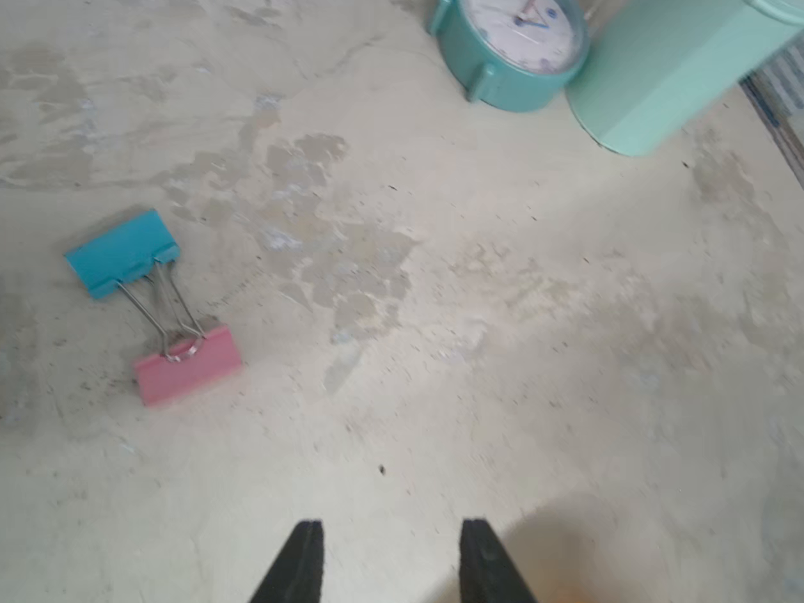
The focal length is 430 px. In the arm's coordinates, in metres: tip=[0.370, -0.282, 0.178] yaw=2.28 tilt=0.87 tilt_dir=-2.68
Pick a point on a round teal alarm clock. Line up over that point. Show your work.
Round teal alarm clock: at (506, 27)
Where the gripper would land: (315, 500)
Offset right in the image ≈ 0.129 m
Offset up in the image ≈ 0.328 m
Image right, in the arm's axes = (cos(yaw), sin(yaw)) = (cos(2.28), sin(2.28)) = (-0.651, 0.759)
Image up, in the arm's axes = (-sin(yaw), cos(yaw)) = (-0.759, -0.651)
Move = offset right × image right + offset up × image up = 0.129 × (-0.651, 0.759) + 0.328 × (-0.759, -0.651) = (-0.333, -0.116) m
New position = tip + move = (0.370, -0.282) + (-0.333, -0.116) = (0.037, -0.398) m
Length of the move = √((-0.333)² + (-0.116)²) = 0.353 m
Already lined up (within 0.02 m)? 0.353 ≥ 0.02, so no
